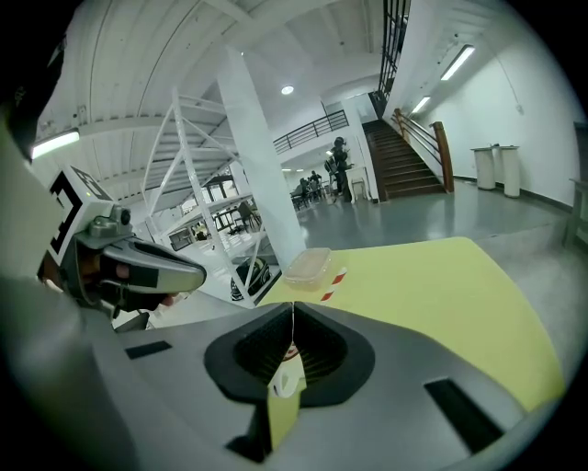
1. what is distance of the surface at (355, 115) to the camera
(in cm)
around 200.2 cm
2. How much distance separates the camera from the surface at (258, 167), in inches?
around 41.7 in
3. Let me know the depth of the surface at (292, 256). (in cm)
around 130.5 cm
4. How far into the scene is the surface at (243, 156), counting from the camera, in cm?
around 104.3 cm
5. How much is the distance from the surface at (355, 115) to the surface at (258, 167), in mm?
around 2411 mm
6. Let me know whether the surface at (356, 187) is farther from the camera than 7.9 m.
no
